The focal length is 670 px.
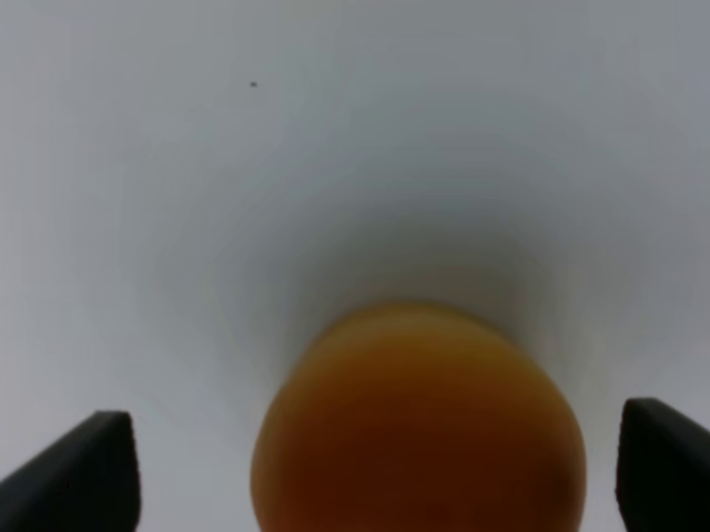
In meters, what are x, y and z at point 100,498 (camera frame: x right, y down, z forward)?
(-0.039, 0.035, 0.104)

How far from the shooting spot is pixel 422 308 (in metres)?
0.15

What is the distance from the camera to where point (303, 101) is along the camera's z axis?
13.7 centimetres

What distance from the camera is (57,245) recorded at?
0.487 ft

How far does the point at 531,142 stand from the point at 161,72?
76 millimetres

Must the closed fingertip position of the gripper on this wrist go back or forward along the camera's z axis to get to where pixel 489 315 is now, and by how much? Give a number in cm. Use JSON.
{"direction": "forward", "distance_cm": 2.8}

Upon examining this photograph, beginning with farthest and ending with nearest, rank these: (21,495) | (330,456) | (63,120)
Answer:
(63,120), (330,456), (21,495)

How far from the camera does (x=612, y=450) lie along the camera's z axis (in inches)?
6.16

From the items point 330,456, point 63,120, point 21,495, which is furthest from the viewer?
point 63,120

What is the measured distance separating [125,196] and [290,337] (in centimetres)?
4.7

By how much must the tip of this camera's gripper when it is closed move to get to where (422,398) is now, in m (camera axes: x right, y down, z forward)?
(0.008, -0.008, 0.000)

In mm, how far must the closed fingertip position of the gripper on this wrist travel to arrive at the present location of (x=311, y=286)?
42

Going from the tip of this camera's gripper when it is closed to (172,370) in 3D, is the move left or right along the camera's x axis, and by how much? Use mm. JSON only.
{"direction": "left", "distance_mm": 47}

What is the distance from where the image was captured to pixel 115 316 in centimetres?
15.3

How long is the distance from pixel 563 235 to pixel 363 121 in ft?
0.16

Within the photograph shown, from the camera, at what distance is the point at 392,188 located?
0.462 ft

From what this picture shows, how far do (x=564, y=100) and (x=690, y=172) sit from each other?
30 mm

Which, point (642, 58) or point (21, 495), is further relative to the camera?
point (642, 58)

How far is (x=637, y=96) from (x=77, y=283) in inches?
4.91

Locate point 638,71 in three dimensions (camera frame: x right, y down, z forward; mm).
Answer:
(55, -39, 132)

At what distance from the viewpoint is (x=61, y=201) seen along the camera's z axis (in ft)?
0.48

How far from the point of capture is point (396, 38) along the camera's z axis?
13.2 cm

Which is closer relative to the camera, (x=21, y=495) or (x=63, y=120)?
(x=21, y=495)

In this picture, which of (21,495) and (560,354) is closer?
(21,495)

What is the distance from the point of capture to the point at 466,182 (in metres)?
0.14

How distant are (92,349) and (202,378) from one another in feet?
0.09

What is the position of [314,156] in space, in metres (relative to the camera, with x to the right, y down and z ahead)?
(-0.008, -0.024, 0.140)
